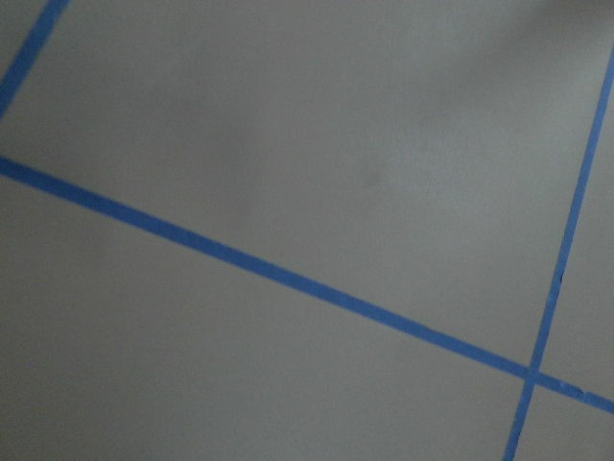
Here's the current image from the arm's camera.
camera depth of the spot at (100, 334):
24 cm
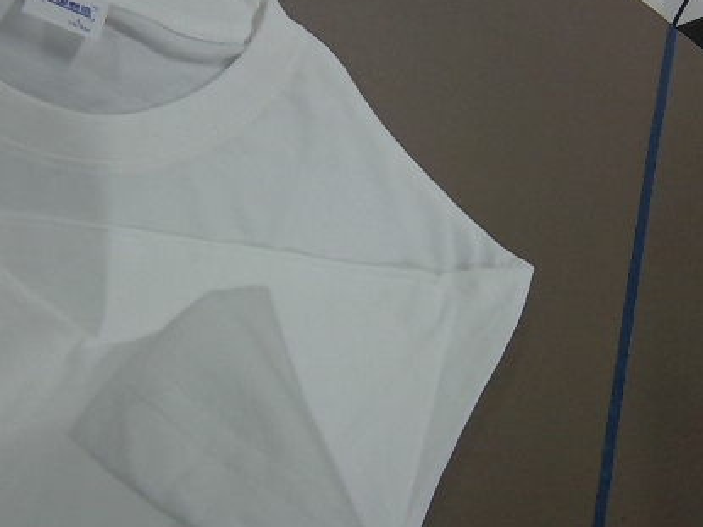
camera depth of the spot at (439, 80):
44 cm
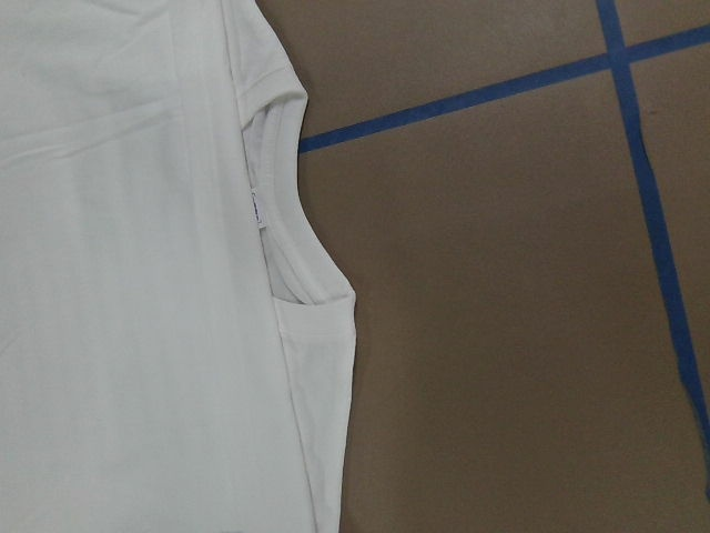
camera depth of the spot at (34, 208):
42 cm
